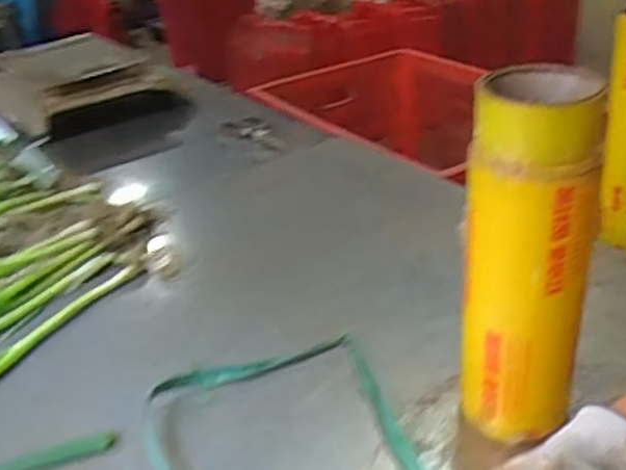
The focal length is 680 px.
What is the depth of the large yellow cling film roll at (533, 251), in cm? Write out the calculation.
Opposite edges: (543, 62), (514, 442)
Physical span ≈ 30.7 cm
Apparent span = sqrt((543 - 514)^2 + (442 - 62)^2) = 381 px
Depth = focal length * physical span / apparent span = 680 * 30.7 / 381 = 54.8 cm
